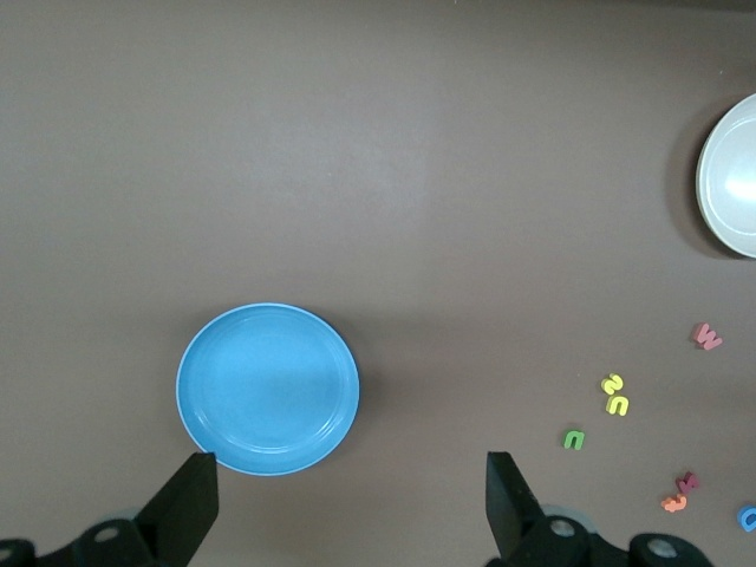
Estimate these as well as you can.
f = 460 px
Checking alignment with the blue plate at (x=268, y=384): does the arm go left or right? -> left
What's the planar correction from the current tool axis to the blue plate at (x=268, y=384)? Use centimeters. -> left: 12.0 and down: 7.9
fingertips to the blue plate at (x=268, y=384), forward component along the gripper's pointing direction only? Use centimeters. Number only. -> 35.4
